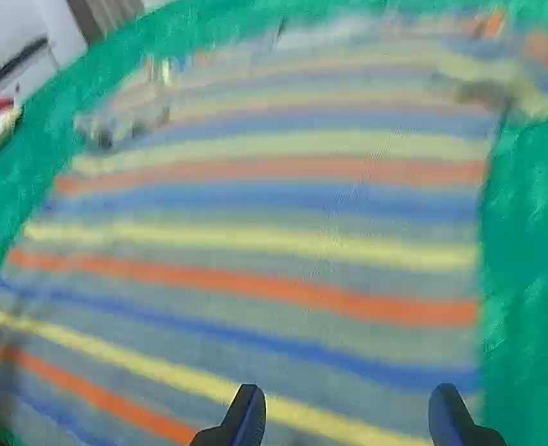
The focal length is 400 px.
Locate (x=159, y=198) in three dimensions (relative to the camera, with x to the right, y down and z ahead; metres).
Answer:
(-0.080, -0.019, 0.269)

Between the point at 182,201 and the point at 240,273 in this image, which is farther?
the point at 182,201

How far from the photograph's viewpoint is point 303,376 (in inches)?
5.82

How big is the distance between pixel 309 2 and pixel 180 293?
561 millimetres

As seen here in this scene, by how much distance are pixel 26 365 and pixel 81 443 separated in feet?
0.285

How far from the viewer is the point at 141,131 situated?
370 mm

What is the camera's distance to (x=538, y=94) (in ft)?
0.734

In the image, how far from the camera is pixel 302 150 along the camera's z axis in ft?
0.803

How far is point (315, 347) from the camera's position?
0.155m

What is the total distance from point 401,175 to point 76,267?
0.731 ft

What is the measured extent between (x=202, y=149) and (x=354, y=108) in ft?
0.374

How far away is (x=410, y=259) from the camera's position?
167 millimetres

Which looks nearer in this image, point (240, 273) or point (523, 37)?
point (240, 273)

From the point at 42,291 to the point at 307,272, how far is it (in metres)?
0.208

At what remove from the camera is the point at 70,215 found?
1.033ft

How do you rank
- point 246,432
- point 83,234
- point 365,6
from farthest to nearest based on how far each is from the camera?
point 365,6 → point 83,234 → point 246,432

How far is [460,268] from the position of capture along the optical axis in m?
0.155

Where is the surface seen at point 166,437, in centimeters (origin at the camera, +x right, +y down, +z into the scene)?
(-5.0, 8.9, 14.9)

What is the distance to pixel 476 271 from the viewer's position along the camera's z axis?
15.2 centimetres

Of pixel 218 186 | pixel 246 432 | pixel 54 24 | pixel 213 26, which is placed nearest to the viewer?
pixel 246 432

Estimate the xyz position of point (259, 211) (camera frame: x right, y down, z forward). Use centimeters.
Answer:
(-0.8, -0.6, 21.8)

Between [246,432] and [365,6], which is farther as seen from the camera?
[365,6]

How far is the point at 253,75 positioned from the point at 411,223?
0.268 metres
